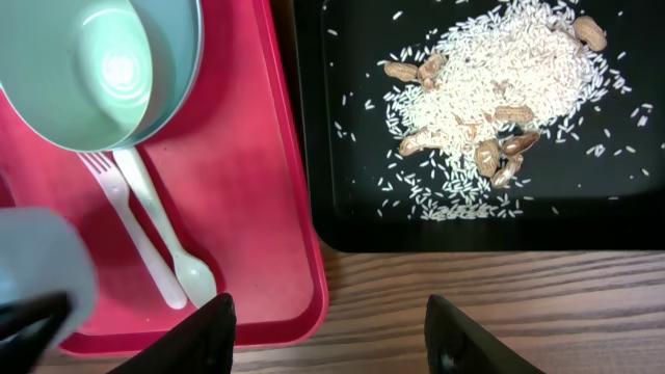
Input: left/right distance from the fingertips to the black tray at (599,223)
Round it. Use a full sentence.
Output: Measured left/right from the fingertips, the black tray sits 7 inches to the right.
Input: left/right distance from the fingertips to the white spoon
Round it. Use a full sentence.
Output: Measured left/right from the fingertips, the white spoon sits 5 inches to the left.
Input: Distance the end effector must still advance to draw level with the black tray? Round it. Use a full sentence.
Output: Measured along the approach axis, the fingertips are short of the black tray by 5 inches.
Input: Could you estimate how far the white spoon is from the camera? Round it. Use a full sentence.
Output: The depth of the white spoon is 11 inches.
